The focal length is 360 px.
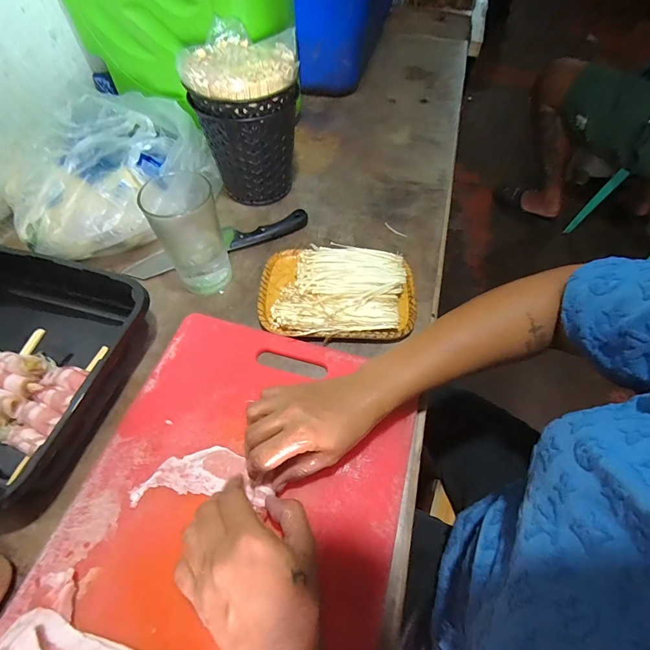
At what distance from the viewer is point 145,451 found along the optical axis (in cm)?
33.7

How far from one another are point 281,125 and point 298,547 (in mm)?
450

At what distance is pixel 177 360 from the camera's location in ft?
1.273

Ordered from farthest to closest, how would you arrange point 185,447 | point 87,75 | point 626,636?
1. point 87,75
2. point 185,447
3. point 626,636

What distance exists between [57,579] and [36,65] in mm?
631

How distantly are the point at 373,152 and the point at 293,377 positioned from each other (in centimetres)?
44.8

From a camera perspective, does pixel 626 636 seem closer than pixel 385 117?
Yes

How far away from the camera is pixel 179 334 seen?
1.342 feet

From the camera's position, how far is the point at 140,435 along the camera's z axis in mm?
345

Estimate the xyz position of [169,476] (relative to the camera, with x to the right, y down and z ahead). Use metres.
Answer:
(-0.140, 0.136, 0.325)

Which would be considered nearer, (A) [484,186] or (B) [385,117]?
(B) [385,117]

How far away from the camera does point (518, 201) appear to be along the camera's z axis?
5.280 ft

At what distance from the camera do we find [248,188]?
50.6cm

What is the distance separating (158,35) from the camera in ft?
1.557

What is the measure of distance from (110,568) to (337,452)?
203mm

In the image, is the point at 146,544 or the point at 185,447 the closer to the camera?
the point at 146,544

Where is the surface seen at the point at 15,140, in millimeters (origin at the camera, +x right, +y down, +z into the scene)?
(-434, -259, 506)

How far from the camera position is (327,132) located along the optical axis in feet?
2.082

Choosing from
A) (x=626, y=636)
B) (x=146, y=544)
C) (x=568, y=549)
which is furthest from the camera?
(x=146, y=544)

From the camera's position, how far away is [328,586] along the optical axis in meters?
0.282

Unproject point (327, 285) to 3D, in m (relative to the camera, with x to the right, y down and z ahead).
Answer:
(0.003, -0.045, 0.417)

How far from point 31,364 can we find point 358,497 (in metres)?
0.341

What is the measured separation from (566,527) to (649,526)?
2.10 inches
